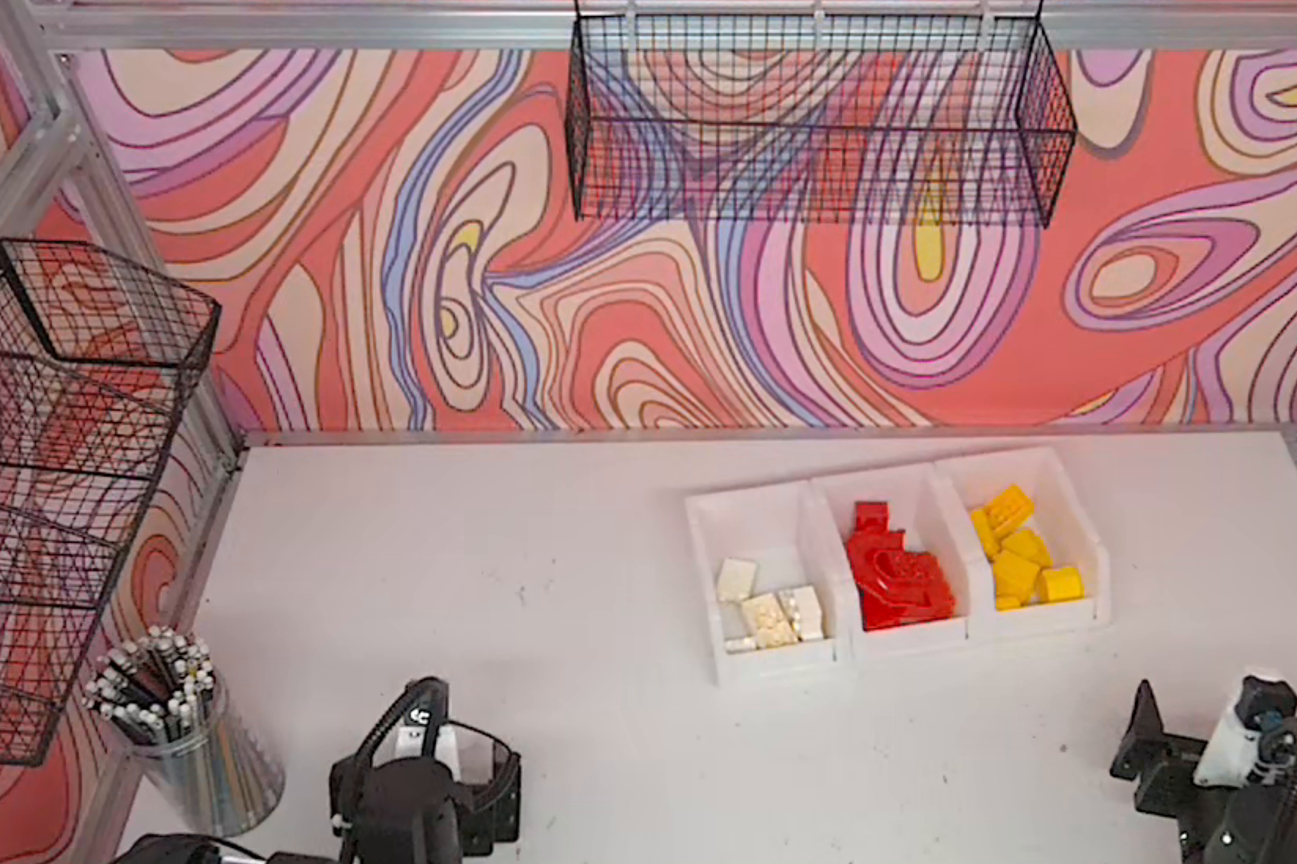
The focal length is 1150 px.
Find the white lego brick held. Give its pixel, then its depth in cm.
(770, 624), 106.4 cm
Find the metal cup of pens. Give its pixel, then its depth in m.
(159, 693), 0.854 m
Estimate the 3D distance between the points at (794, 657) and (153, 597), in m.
0.642
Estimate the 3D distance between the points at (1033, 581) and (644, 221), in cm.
50.3
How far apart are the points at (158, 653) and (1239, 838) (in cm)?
75.0
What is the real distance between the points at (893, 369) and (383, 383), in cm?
54.9
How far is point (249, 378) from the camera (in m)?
1.226
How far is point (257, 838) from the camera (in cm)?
94.5
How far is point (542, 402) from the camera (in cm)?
126.2
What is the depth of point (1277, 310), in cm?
118.1
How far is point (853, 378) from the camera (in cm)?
124.7
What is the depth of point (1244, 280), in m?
1.158
